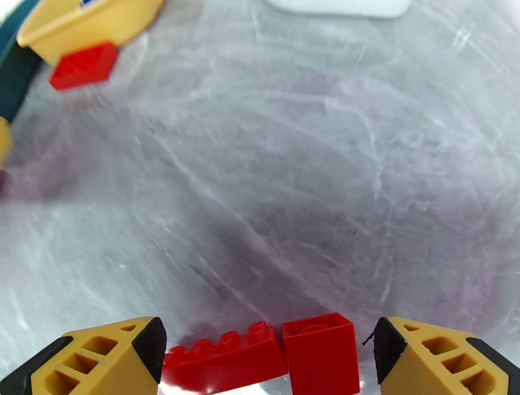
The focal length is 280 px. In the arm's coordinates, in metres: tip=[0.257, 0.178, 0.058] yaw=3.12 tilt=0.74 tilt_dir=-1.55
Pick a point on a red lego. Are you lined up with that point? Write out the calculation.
Red lego: pixel (320, 343)
Where the gripper would land if lowered vertically: (275, 314)
Offset right in the image: about 0.019 m
Offset up in the image: about -0.009 m
Image right, in the arm's axes = (cos(yaw), sin(yaw)) = (cos(3.12), sin(3.12)) = (-1.000, 0.022)
Image up, in the arm's axes = (-sin(yaw), cos(yaw)) = (-0.022, -1.000)
Move = offset right * image right + offset up * image up = 0.019 * (-1.000, 0.022) + (-0.009) * (-0.022, -1.000) = (-0.019, 0.009) m
Target = tip + move = (0.257, 0.178) + (-0.019, 0.009) = (0.238, 0.187) m
Distance to move = sqrt((-0.019)^2 + 0.009^2) = 0.021 m
Lined up (within 0.02 m)? 0.021 >= 0.02, so no
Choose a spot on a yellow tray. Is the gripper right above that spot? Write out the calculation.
Yellow tray: pixel (107, 19)
Where the gripper would land if lowered vertically: (275, 314)
Offset right in the image: about -0.119 m
Offset up in the image: about 0.191 m
Image right, in the arm's axes = (cos(yaw), sin(yaw)) = (cos(3.12), sin(3.12)) = (-1.000, 0.022)
Image up, in the arm's axes = (-sin(yaw), cos(yaw)) = (-0.022, -1.000)
Move = offset right * image right + offset up * image up = -0.119 * (-1.000, 0.022) + 0.191 * (-0.022, -1.000) = (0.115, -0.194) m
Target = tip + move = (0.257, 0.178) + (0.115, -0.194) = (0.372, -0.016) m
Distance to move = sqrt(0.115^2 + (-0.194)^2) = 0.226 m
Lined up (within 0.02 m)? 0.226 >= 0.02, so no
